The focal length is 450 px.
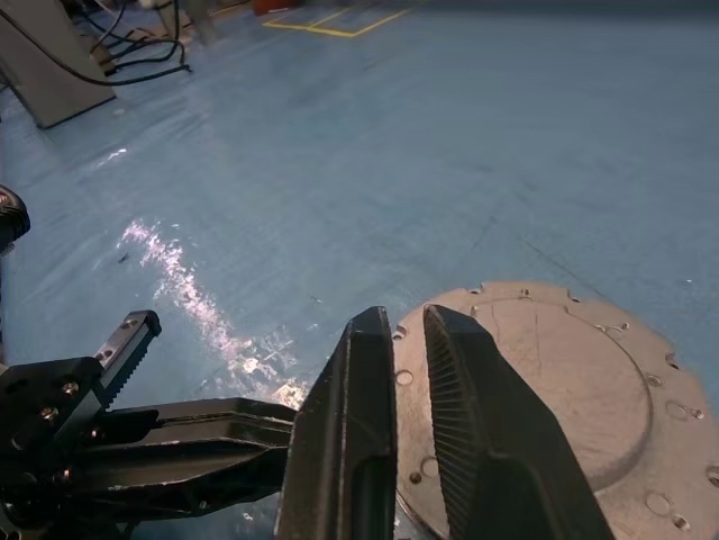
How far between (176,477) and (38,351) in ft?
0.670

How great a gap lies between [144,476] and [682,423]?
6.05 inches

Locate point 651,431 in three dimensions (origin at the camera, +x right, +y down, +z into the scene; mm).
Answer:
(80, 43, 119)

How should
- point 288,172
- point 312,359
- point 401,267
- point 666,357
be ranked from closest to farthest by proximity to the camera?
point 666,357 → point 312,359 → point 401,267 → point 288,172

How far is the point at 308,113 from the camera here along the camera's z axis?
1.436 feet

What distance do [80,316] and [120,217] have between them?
11.6cm

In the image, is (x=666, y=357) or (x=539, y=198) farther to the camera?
(x=539, y=198)

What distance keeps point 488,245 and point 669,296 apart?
86 mm

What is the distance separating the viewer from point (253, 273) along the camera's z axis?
267mm

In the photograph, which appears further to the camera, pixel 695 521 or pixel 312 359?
pixel 312 359

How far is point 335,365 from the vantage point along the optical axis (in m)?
0.076

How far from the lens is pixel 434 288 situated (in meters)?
0.227

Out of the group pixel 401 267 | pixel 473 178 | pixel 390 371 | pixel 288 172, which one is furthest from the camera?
pixel 288 172

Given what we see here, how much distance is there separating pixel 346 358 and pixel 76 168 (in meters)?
0.530

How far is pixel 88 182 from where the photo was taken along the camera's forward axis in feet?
1.470

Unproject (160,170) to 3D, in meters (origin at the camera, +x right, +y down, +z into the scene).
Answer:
(-0.185, -0.096, 0.425)

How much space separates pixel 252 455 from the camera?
131 mm

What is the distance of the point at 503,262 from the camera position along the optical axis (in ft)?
0.762

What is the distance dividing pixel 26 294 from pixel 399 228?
0.277m

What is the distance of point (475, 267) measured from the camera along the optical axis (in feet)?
0.765

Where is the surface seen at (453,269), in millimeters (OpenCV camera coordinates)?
(53, -1, 235)

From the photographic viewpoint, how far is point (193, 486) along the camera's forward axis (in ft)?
0.419

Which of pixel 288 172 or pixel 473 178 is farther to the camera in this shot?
pixel 288 172
